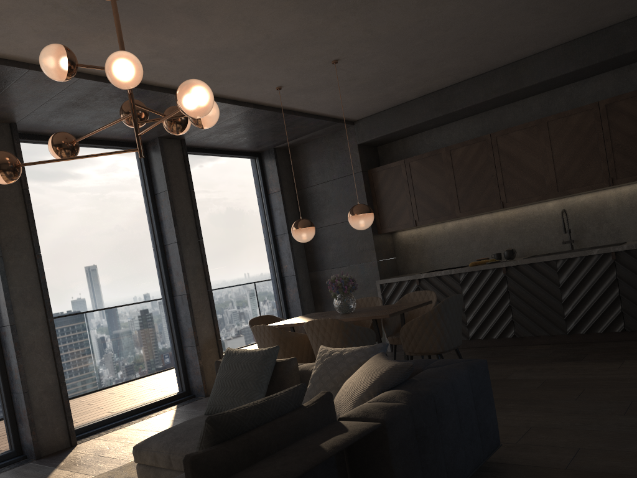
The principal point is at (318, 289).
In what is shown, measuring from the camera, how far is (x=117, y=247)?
19.6ft

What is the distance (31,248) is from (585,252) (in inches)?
211

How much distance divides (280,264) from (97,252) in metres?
2.74

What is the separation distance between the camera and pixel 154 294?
20.6 ft

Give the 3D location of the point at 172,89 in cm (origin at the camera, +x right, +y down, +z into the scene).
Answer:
(-132, -180, 496)

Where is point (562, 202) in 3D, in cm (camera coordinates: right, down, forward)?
(275, -98, 621)

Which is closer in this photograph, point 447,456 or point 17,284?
point 447,456

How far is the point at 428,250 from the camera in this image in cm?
732

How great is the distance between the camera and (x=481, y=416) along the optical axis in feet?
9.58

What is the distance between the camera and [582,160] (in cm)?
571

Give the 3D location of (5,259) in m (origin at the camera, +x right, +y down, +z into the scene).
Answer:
(-2.75, -0.27, 4.84)

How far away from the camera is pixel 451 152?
6.58 metres

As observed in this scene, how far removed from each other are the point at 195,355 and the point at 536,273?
3.90 m

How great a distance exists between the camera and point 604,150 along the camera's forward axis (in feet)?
18.3

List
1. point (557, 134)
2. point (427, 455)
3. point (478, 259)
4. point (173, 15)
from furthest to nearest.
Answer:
1. point (478, 259)
2. point (557, 134)
3. point (173, 15)
4. point (427, 455)

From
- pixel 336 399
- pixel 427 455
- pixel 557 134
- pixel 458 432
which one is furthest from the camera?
pixel 557 134

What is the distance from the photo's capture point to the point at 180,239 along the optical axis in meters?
6.27

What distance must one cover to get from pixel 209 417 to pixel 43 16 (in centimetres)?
291

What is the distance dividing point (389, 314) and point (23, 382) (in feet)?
10.6

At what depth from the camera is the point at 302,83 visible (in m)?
5.40

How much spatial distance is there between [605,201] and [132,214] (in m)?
5.20

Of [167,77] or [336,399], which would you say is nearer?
[336,399]

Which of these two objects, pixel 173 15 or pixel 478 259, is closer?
pixel 173 15
